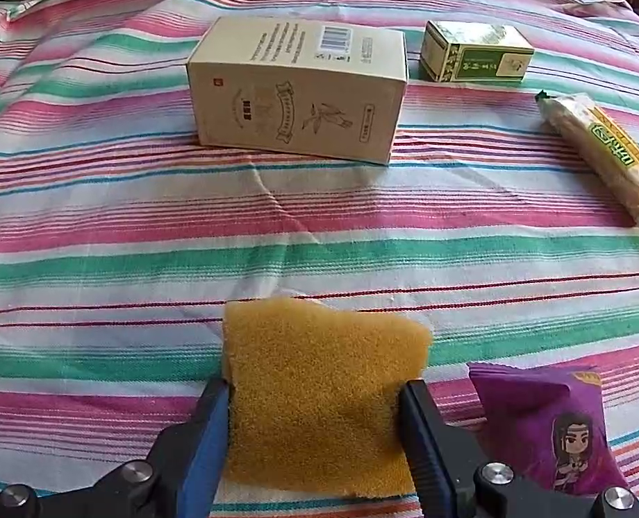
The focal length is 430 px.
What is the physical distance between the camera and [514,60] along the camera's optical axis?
236mm

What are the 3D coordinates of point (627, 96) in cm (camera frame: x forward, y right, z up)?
(26.4, 25.1, 13.6)

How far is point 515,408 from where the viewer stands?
4.70 inches

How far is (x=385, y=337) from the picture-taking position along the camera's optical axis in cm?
11.5

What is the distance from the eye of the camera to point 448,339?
0.155 m

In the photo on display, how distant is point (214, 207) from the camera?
0.184 meters

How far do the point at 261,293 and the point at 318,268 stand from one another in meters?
0.025

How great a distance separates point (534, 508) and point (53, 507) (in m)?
0.091

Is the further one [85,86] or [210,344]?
[85,86]

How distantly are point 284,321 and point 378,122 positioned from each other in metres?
0.107

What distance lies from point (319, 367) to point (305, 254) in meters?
0.070

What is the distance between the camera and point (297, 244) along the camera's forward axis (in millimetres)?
175

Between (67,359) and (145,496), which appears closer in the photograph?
(145,496)

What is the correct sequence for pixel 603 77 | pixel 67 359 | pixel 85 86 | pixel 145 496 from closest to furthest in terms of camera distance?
1. pixel 145 496
2. pixel 67 359
3. pixel 85 86
4. pixel 603 77

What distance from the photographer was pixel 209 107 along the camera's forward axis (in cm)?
18.1

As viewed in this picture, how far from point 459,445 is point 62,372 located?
14.0 cm

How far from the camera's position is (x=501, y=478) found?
71mm

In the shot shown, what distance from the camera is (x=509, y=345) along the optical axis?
6.04 inches

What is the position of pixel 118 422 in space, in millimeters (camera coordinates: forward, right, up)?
(131, -71, -57)

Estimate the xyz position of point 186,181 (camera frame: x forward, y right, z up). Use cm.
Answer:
(19.1, -6.2, 3.7)

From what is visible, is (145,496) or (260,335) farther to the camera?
(260,335)

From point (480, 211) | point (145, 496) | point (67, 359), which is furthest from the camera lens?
point (480, 211)

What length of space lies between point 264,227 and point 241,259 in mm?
18
